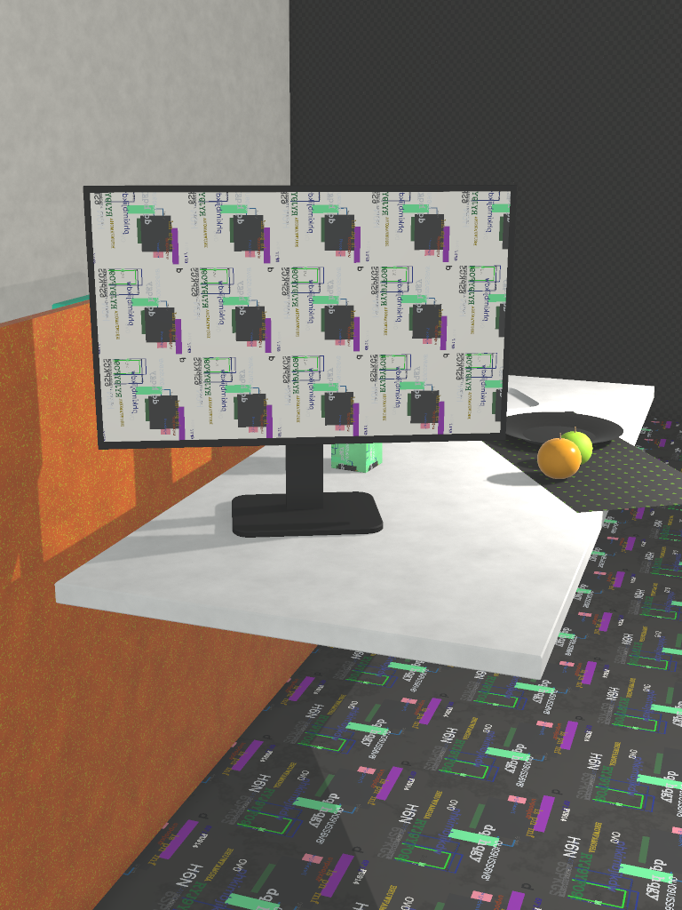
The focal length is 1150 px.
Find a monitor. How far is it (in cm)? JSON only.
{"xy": [299, 326], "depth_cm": 164.7}
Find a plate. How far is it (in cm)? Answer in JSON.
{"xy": [560, 423], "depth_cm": 223.7}
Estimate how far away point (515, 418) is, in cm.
223.8
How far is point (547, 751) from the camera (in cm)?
242.0
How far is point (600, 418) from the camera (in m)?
2.229
